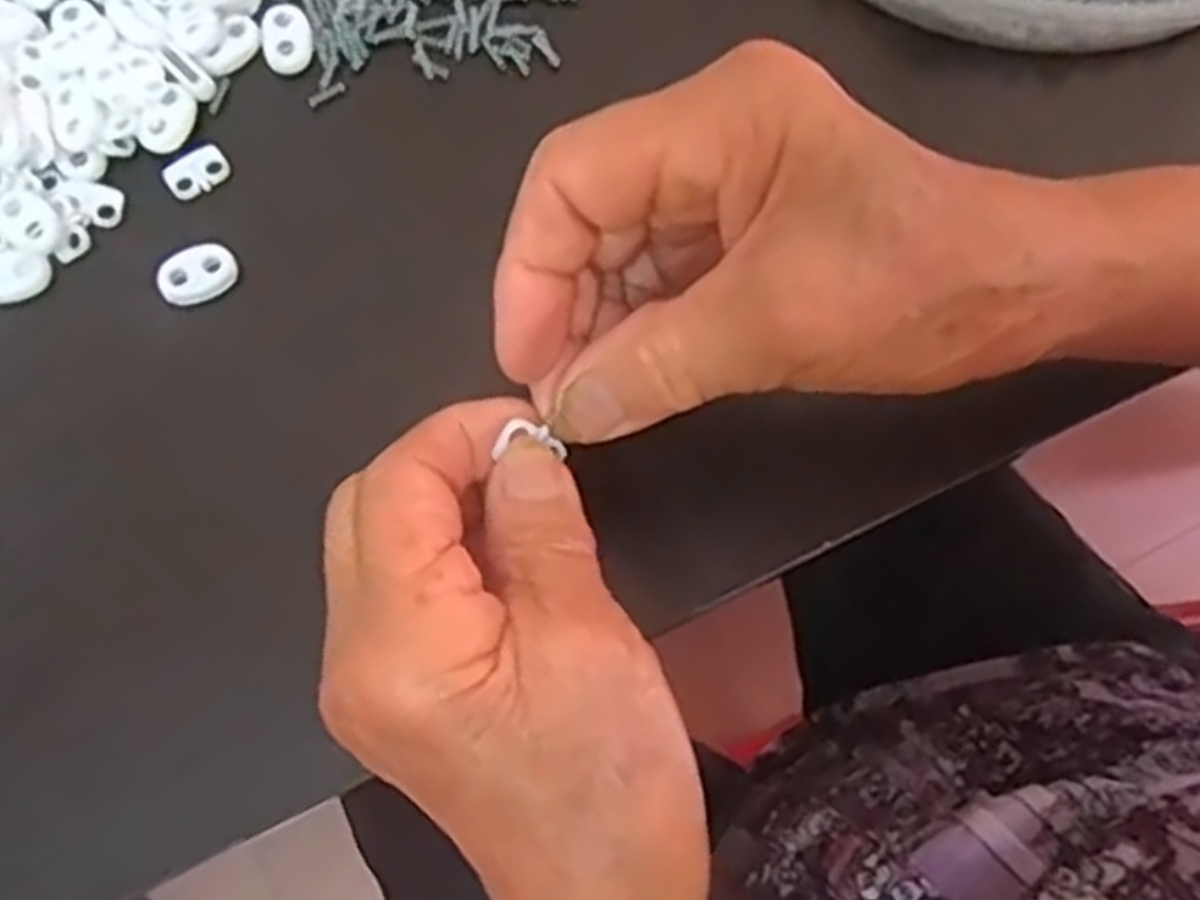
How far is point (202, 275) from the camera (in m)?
0.315
